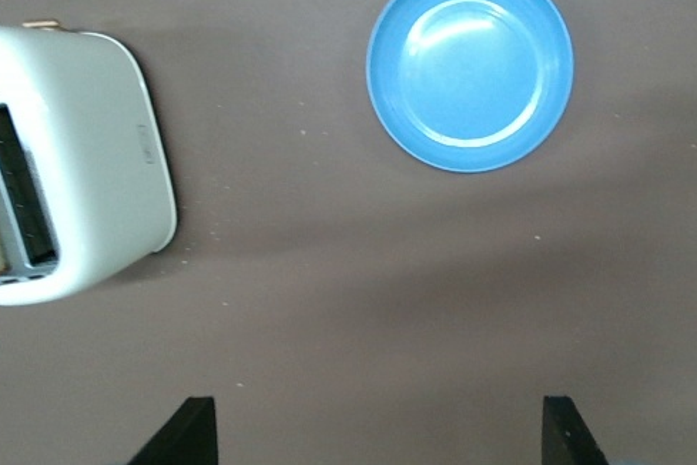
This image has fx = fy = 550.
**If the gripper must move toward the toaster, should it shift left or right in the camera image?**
left

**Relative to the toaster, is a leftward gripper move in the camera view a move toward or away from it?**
toward

